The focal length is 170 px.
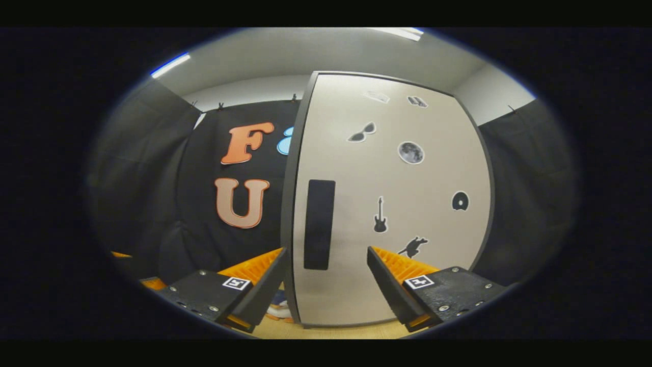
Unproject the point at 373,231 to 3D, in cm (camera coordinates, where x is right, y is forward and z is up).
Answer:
(6.7, 21.8, -7.1)

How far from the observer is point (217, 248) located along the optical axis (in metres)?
0.506

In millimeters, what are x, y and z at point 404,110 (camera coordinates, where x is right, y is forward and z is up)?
(148, 252, 165)

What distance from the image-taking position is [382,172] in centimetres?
23.1

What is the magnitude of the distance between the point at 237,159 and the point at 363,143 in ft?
1.808

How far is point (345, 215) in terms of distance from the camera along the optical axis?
0.735ft

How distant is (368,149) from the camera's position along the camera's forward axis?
0.239 m

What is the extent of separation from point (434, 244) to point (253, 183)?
1.978 ft

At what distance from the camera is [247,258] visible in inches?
20.73

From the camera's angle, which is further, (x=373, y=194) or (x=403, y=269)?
(x=373, y=194)

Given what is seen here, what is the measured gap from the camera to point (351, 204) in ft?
0.741

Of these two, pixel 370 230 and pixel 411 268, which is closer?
pixel 411 268

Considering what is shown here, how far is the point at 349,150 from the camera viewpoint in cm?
24.0

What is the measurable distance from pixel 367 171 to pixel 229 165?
580 millimetres

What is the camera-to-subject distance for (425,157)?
231mm

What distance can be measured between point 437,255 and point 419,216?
90 mm

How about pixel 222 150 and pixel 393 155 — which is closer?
pixel 393 155

